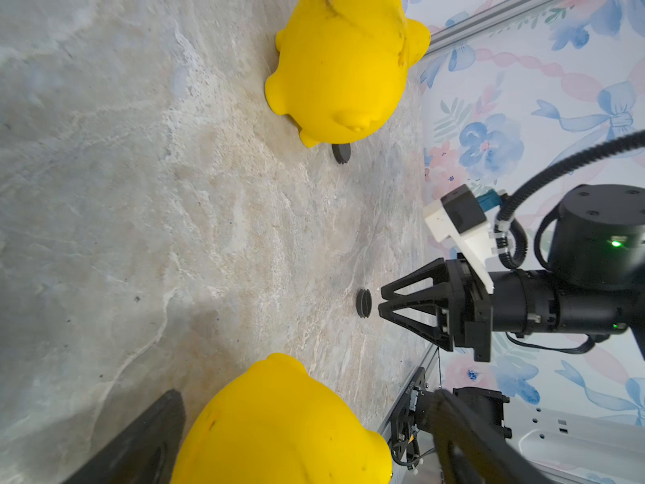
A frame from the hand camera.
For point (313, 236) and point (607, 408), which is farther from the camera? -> point (607, 408)
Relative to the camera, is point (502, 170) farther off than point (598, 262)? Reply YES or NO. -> YES
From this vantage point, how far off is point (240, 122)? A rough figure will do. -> 194 millimetres
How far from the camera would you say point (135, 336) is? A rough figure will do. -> 128 millimetres
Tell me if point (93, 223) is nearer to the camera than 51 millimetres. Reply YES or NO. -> NO
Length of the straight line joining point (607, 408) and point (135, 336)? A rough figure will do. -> 897 millimetres
